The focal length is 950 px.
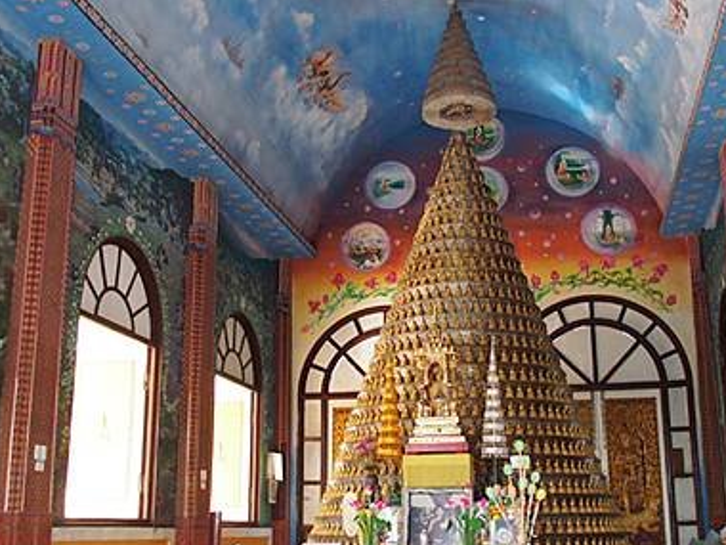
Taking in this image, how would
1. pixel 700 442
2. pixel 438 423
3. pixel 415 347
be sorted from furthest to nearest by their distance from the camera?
pixel 700 442, pixel 415 347, pixel 438 423

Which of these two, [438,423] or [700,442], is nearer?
[438,423]

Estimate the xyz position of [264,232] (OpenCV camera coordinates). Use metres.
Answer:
(-1.64, -0.67, 15.79)

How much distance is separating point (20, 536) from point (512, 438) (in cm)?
485

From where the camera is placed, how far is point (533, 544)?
937 centimetres

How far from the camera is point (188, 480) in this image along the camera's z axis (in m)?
12.3

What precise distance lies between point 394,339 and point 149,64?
4234mm

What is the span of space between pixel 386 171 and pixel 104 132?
723cm

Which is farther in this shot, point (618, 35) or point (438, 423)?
point (618, 35)

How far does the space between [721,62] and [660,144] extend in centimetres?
368

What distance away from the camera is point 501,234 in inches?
461

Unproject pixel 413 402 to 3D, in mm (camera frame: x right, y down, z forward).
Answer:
(549, 1412, 10280)

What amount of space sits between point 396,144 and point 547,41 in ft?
12.4

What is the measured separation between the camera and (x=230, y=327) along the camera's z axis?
15.4 metres

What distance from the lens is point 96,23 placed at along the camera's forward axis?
31.2ft

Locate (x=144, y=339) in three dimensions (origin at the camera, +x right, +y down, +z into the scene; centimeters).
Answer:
(-279, 85, 1203)

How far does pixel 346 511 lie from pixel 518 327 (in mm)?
3236

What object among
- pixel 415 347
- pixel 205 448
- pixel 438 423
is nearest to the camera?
pixel 438 423

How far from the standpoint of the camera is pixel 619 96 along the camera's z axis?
14.3 meters

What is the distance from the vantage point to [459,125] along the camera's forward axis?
1248cm

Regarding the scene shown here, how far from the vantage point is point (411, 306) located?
36.5 feet

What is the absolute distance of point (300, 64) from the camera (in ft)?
46.3

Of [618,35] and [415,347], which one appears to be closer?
[415,347]
